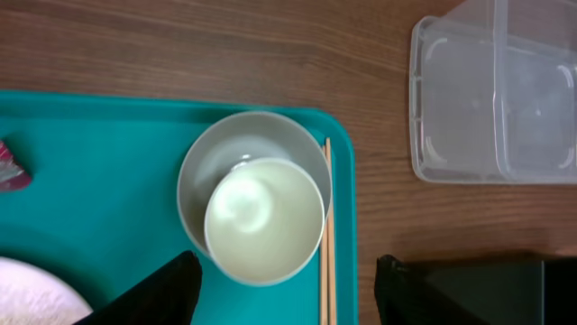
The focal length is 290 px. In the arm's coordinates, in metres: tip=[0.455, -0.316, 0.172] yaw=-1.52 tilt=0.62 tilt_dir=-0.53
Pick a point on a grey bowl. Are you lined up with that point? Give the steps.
Grey bowl: at (207, 162)
Going straight down, the gripper lands at: (215, 209)
Offset right in the image ≈ -0.011 m
Offset up in the image ≈ 0.040 m
Image right, in the arm's axes = (cos(yaw), sin(yaw)) = (cos(-1.52), sin(-1.52)) = (0.051, -0.999)
Image up, in the arm's axes = (-sin(yaw), cos(yaw)) = (0.999, 0.051)
Move = offset right × image right + offset up × image up = -0.011 × (0.051, -0.999) + 0.040 × (0.999, 0.051) = (0.039, 0.013) m
New position = tip + move = (0.455, -0.316) + (0.039, 0.013) = (0.494, -0.303) m
Length of the move = √(0.039² + 0.013²) = 0.041 m
Lined up (within 0.02 m)? 0.041 ≥ 0.02, so no
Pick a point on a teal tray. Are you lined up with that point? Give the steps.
Teal tray: at (90, 181)
Going straight down, the gripper lands at: (215, 209)
Offset right in the image ≈ -0.096 m
Offset up in the image ≈ 0.025 m
Image right, in the arm's axes = (cos(yaw), sin(yaw)) = (cos(-1.52), sin(-1.52)) = (0.051, -0.999)
Image up, in the arm's axes = (-sin(yaw), cos(yaw)) = (0.999, 0.051)
Move = offset right × image right + offset up × image up = -0.096 × (0.051, -0.999) + 0.025 × (0.999, 0.051) = (0.020, 0.097) m
New position = tip + move = (0.455, -0.316) + (0.020, 0.097) = (0.475, -0.219) m
Length of the move = √(0.020² + 0.097²) = 0.099 m
Lined up (within 0.02 m)? 0.099 ≥ 0.02, so no
